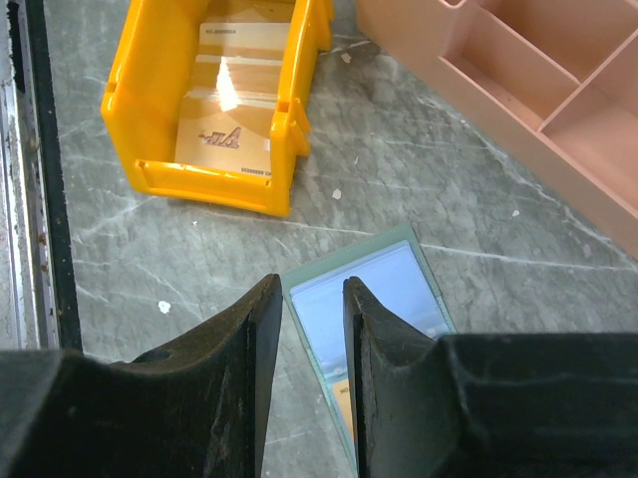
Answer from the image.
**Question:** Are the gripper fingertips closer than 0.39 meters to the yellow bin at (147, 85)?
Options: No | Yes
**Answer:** Yes

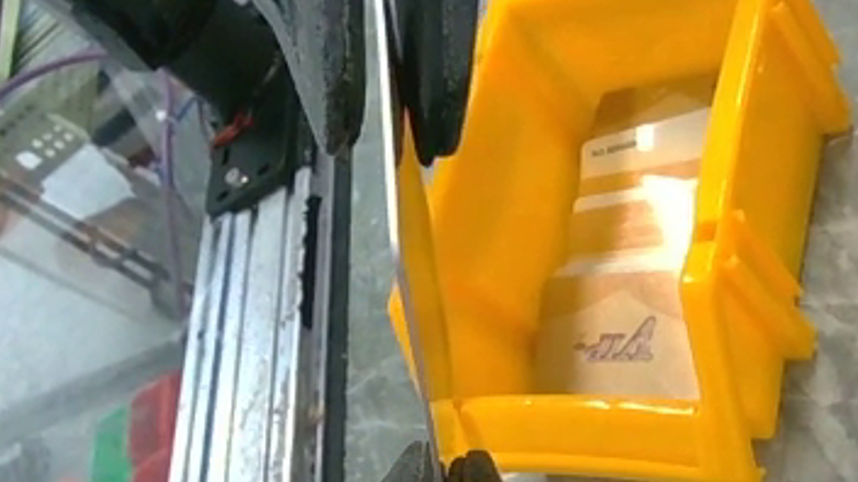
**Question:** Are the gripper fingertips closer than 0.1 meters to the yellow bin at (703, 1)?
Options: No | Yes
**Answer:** No

